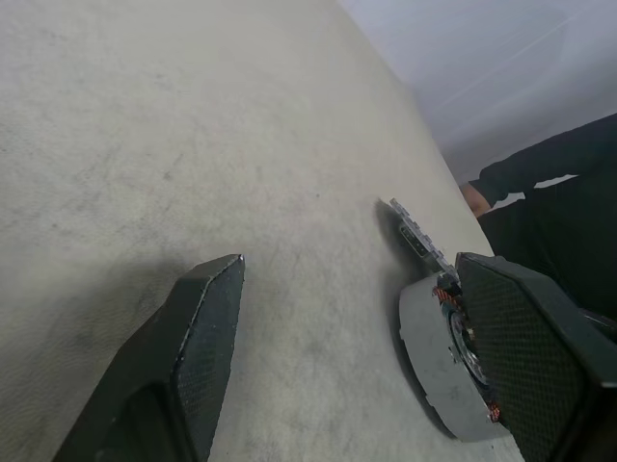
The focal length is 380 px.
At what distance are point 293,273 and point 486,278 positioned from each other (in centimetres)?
8.0

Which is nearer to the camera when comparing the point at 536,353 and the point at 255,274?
the point at 536,353

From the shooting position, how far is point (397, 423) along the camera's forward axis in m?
0.159

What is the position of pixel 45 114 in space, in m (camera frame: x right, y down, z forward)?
(-0.071, -0.032, 0.100)

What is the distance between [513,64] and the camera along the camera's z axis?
37.65 inches

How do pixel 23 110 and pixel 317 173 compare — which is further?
pixel 317 173

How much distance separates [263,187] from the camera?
0.544 feet

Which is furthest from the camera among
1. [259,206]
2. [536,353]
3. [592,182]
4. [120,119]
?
[592,182]

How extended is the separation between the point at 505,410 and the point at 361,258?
13.4cm

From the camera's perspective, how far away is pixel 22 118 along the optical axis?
9.4 cm

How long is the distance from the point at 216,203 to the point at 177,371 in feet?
0.273

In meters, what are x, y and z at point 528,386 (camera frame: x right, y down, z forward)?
(0.041, 0.029, 0.070)

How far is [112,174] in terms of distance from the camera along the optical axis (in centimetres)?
10.7

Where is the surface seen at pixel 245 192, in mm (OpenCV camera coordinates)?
(-26, -16, 153)

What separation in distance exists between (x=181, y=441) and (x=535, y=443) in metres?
0.063

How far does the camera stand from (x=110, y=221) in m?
0.099

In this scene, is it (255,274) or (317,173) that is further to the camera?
(317,173)

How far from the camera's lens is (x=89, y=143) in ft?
0.348

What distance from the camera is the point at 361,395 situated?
5.81 inches

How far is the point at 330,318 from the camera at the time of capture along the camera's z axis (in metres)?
0.157

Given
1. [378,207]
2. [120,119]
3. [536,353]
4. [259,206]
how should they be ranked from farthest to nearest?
[378,207] > [259,206] > [120,119] > [536,353]

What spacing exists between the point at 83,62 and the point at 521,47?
1073 millimetres

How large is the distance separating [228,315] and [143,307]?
0.85 inches
